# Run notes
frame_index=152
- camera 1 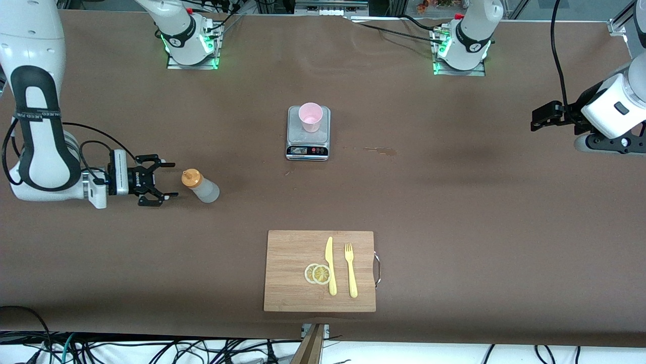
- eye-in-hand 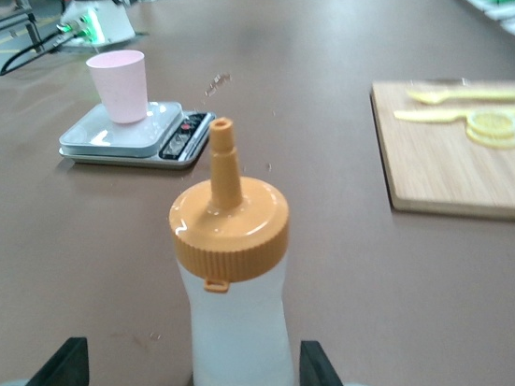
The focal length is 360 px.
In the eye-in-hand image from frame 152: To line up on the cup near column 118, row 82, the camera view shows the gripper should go up.
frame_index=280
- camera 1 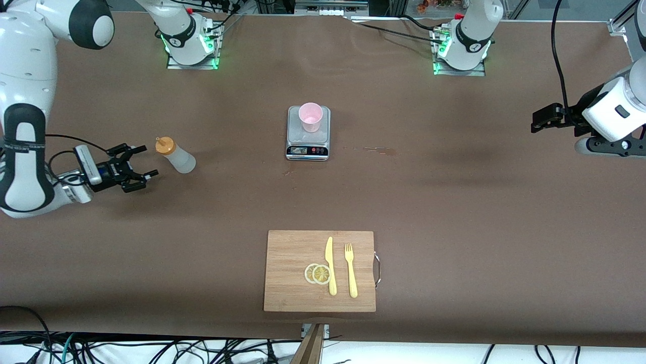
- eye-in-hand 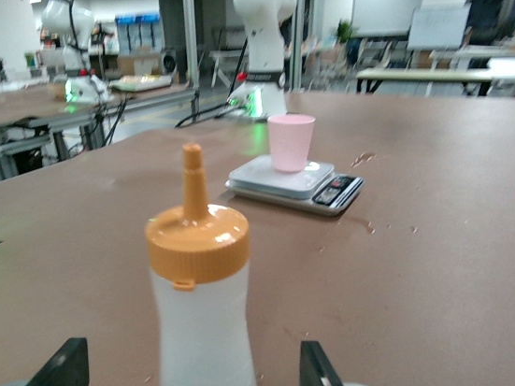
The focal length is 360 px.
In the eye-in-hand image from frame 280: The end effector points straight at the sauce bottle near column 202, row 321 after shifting 0.2 centimeters to the right and 0.4 centimeters up.
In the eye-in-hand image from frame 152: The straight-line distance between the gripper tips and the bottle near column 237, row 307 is 3.0 centimeters.
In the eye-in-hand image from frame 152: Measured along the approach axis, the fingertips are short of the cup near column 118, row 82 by 32.8 centimeters.
